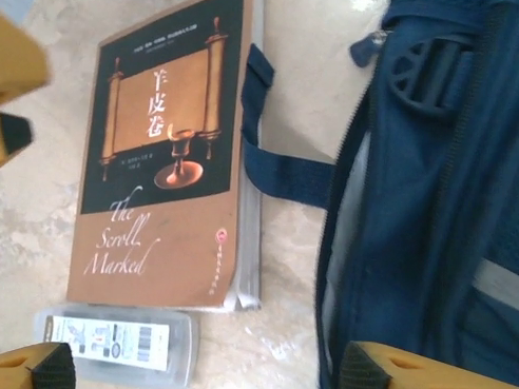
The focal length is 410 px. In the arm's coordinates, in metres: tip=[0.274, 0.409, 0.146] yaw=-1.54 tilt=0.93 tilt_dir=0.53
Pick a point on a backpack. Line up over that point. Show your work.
Backpack: at (430, 267)
Spot straight below the gripper: (356, 358)
Gap right in the image ≈ 0.041 m
Gap up in the image ≈ 0.032 m
Image right, in the arm's axes = (cos(yaw), sin(yaw)) = (cos(-1.54), sin(-1.54)) = (0.031, -1.000)
Image up, in the arm's axes = (-sin(yaw), cos(yaw)) = (1.000, 0.031)
Move = gap right × image right + gap up × image up = 0.041 × (0.031, -1.000) + 0.032 × (1.000, 0.031) = (0.033, -0.040) m
Goal = tip + move = (0.274, 0.409) + (0.033, -0.040) = (0.307, 0.369) m
Length of the move = √(0.033² + (-0.040)²) = 0.052 m
Lined up to begin with (within 0.02 m)? 0.052 ≥ 0.02, so no
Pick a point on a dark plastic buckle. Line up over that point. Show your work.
Dark plastic buckle: at (423, 74)
Spot straight below the gripper: (356, 358)
Gap right in the image ≈ 0.051 m
Gap up in the image ≈ 0.108 m
Image right, in the arm's axes = (cos(yaw), sin(yaw)) = (cos(-1.54), sin(-1.54)) = (0.031, -1.000)
Image up, in the arm's axes = (-sin(yaw), cos(yaw)) = (1.000, 0.031)
Move = gap right × image right + gap up × image up = 0.051 × (0.031, -1.000) + 0.108 × (1.000, 0.031) = (0.110, -0.048) m
Goal = tip + move = (0.274, 0.409) + (0.110, -0.048) = (0.384, 0.361) m
Length of the move = √(0.110² + (-0.048)²) = 0.120 m
Lined up to begin with (within 0.02 m)? 0.120 ≥ 0.02, so no
